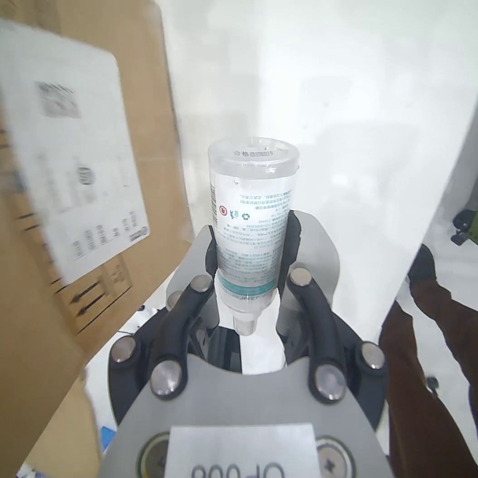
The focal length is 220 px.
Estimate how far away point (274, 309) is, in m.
0.288
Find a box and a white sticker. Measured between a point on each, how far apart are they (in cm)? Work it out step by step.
Box: pixel (36, 327), depth ≈ 10.5 cm
White sticker: pixel (59, 87), depth ≈ 10.9 cm
Gap in the image plane ≈ 12.8 cm
Depth gap = 10.9 - 10.5 = 0.4 cm
Straight-line distance = sqrt(gap in the image plane^2 + depth gap^2) = sqrt(12.8^2 + 0.4^2) = 12.8 cm
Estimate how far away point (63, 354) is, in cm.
11.7
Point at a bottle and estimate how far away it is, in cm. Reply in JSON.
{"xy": [252, 173], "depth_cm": 8.5}
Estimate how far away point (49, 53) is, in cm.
10.2
